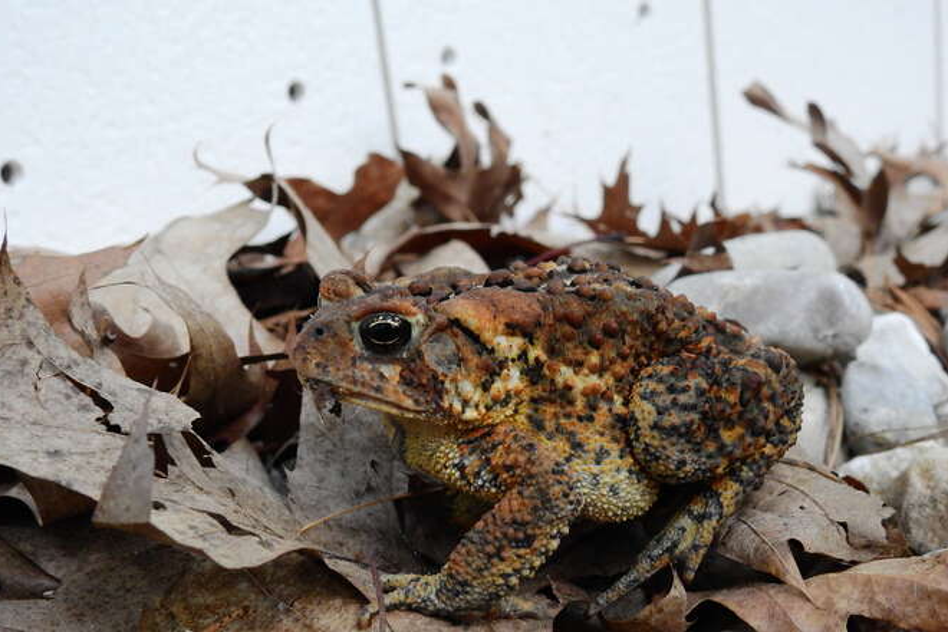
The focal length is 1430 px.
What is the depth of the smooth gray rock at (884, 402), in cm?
29.7
